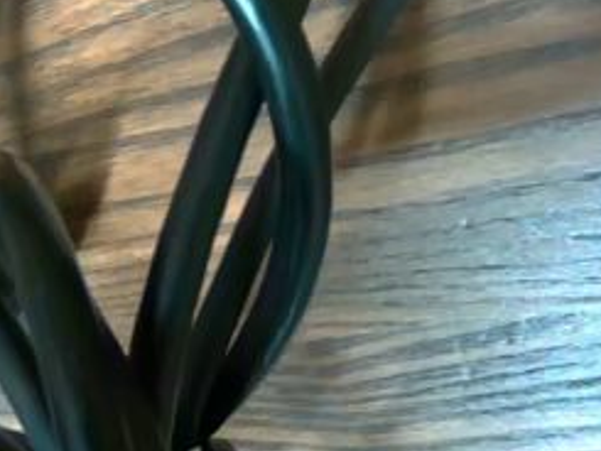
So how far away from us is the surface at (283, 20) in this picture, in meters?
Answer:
It's 0.076m away.
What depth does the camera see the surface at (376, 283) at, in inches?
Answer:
4.7in.
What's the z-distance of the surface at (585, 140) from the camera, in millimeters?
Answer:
98mm, roughly.
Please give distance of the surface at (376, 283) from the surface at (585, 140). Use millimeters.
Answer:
Approximately 36mm.
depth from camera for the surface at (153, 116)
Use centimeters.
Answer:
It's roughly 11.7cm from the lens.
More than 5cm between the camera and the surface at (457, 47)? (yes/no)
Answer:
Yes
